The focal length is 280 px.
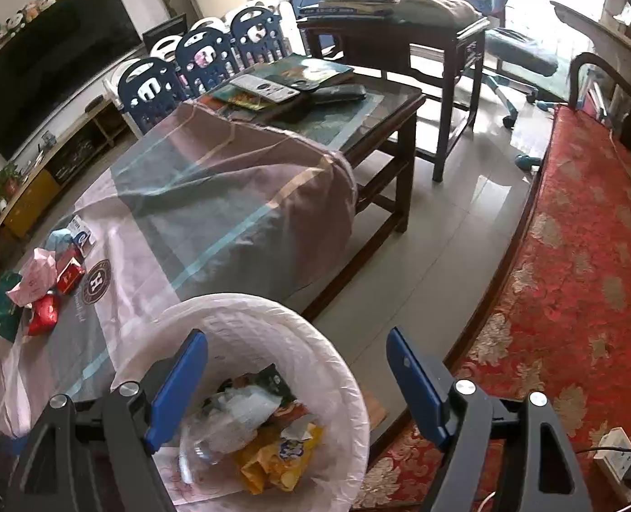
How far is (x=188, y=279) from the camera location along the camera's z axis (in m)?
0.309

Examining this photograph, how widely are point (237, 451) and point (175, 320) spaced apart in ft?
0.675

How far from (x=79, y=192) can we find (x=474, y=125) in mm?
2615

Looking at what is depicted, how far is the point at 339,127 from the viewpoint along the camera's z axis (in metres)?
0.415

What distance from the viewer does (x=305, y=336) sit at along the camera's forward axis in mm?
243

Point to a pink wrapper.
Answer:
(33, 279)

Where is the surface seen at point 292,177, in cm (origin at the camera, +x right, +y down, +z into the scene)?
(-3.0, -10.5, 36.0)

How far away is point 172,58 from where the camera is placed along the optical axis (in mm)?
1201

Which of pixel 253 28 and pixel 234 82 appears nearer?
pixel 234 82

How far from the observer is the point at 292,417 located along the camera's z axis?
1.004 ft

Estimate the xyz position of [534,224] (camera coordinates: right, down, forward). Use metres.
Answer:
(0.367, -0.052, 0.357)

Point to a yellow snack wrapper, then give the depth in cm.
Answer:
[278, 460], 28.3 cm

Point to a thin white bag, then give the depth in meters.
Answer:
[303,327], 0.245 meters

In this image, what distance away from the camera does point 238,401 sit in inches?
12.16

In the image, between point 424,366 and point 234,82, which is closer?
point 424,366

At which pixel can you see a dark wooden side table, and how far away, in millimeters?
(394, 27), 546 millimeters

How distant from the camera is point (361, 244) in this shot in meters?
0.800

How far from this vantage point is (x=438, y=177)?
0.911 meters

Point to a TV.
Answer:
(44, 73)

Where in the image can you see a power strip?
(616, 457)

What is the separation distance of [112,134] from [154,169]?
206.0cm

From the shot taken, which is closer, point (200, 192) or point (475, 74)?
point (200, 192)

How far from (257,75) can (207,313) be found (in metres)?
0.524
